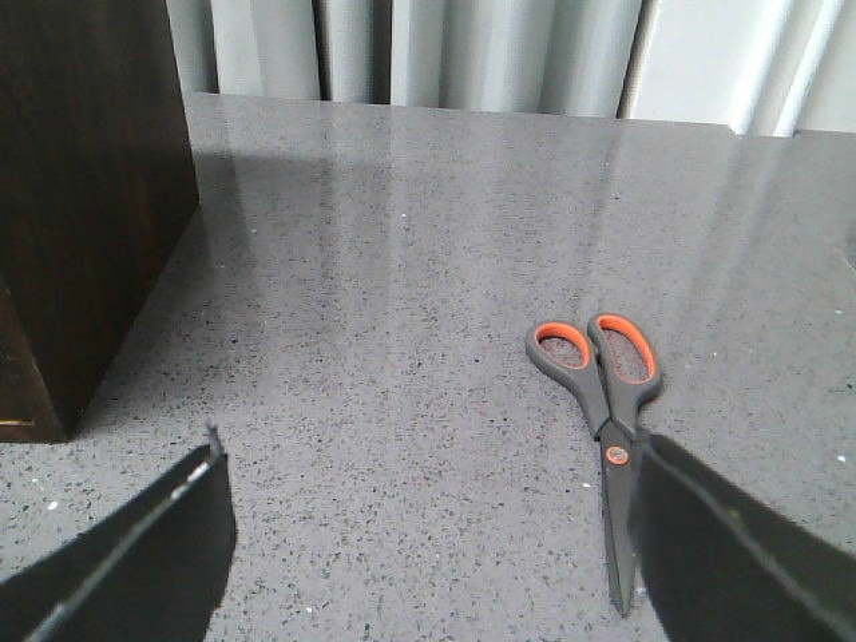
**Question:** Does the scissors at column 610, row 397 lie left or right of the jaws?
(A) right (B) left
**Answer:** (A) right

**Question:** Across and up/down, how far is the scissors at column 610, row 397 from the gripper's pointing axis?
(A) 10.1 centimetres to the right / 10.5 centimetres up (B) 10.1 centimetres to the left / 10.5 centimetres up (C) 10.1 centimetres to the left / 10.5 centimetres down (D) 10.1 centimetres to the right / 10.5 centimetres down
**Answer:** (D) 10.1 centimetres to the right / 10.5 centimetres down

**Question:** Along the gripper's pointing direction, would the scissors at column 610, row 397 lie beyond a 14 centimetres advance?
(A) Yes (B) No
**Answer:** (A) Yes

